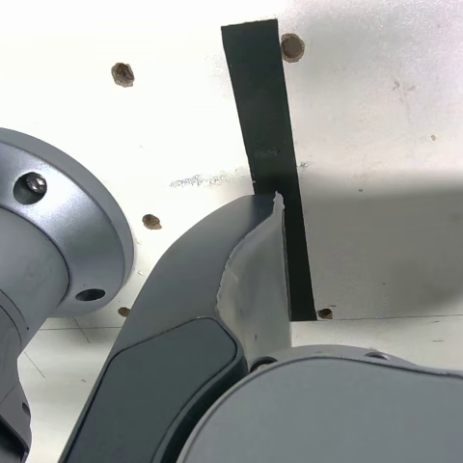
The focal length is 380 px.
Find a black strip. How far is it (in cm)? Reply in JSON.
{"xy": [252, 45], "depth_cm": 13.2}
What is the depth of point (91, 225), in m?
0.17
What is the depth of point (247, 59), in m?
0.14
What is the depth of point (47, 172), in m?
0.15
